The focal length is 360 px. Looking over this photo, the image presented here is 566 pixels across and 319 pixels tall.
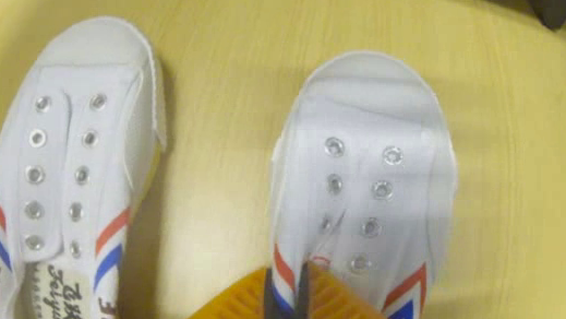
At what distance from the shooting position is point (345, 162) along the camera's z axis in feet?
0.460

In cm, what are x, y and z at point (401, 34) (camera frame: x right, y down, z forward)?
(7.6, -8.9, 19.9)

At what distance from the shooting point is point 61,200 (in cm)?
12.3

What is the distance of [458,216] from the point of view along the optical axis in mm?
168

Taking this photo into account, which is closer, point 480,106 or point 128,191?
point 128,191

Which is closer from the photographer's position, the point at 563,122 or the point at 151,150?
the point at 151,150

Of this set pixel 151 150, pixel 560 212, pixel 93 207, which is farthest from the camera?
pixel 560 212

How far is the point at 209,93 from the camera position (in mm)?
181

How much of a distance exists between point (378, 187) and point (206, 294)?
96 millimetres

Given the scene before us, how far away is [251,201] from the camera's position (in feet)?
0.543

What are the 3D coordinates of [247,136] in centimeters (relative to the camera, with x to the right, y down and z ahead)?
(-1.8, -1.3, 17.5)

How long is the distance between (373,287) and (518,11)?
266 millimetres

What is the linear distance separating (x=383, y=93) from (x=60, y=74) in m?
0.152

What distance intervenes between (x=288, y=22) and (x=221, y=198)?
0.124 m

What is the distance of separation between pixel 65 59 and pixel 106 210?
0.090m

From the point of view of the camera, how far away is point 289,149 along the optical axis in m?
0.141

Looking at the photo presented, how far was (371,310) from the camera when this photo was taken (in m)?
0.108

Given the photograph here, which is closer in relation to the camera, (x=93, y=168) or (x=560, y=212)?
(x=93, y=168)

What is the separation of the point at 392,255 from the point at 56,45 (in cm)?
19.7

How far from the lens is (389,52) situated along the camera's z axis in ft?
0.637

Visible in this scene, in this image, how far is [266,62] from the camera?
0.617 ft

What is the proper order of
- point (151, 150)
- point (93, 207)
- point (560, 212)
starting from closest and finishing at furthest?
point (93, 207), point (151, 150), point (560, 212)

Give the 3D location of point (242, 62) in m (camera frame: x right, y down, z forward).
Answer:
(-0.023, -0.061, 0.187)
